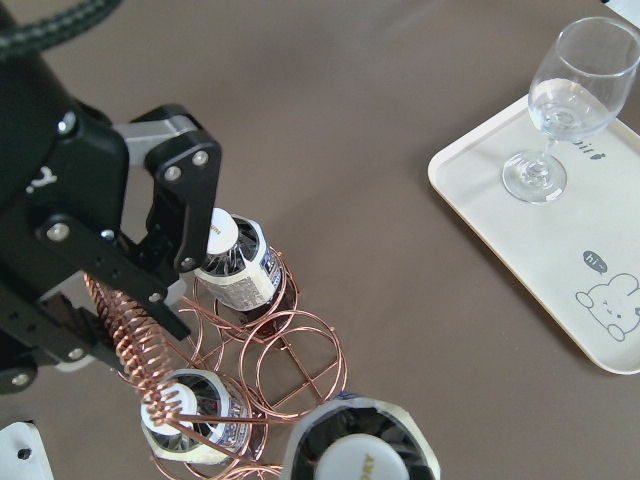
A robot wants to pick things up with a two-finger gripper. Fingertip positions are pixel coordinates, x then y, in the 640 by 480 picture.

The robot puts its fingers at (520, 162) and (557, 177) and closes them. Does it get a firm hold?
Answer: Yes

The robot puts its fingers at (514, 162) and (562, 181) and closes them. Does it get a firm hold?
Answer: Yes

